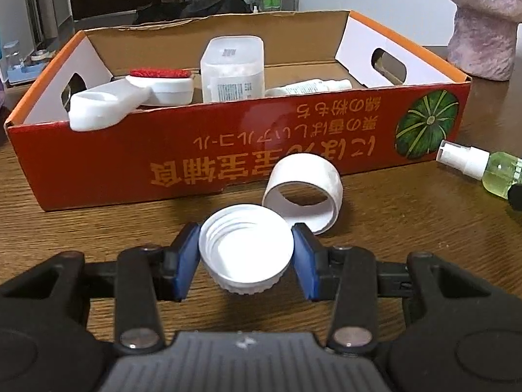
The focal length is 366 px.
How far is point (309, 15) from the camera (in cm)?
42.0
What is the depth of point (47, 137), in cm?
19.7
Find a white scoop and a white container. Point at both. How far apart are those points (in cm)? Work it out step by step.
White scoop: at (103, 109), depth ≈ 15.8 cm
White container: at (233, 68), depth ≈ 22.8 cm
Offset across the image ≈ 6.5 cm
Depth offset = 22.8 − 15.8 = 7.0 cm
Distance = √(offset across the image² + depth offset²) = √(6.5² + 7.0²) = 9.6 cm
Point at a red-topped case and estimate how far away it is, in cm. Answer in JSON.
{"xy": [162, 85], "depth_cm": 25.7}
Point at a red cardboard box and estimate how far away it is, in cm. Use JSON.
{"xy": [230, 148], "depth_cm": 22.7}
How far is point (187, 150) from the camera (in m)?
0.22
